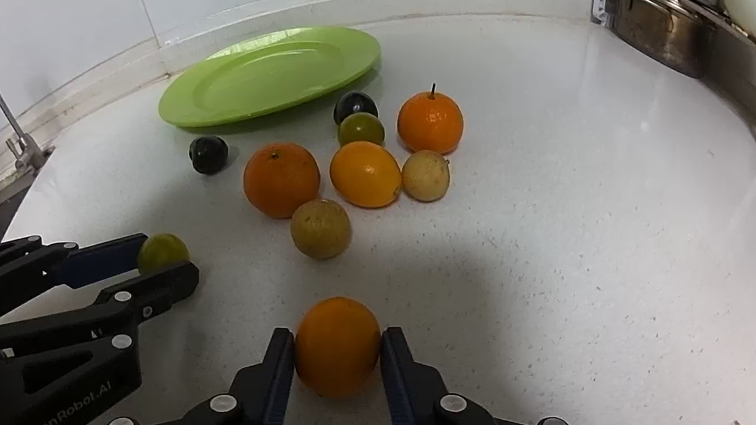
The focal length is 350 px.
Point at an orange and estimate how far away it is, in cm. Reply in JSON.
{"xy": [336, 343], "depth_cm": 10.6}
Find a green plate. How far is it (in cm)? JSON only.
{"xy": [270, 72], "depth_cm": 31.1}
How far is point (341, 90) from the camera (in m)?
0.268
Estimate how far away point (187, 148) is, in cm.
25.0
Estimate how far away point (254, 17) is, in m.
0.362
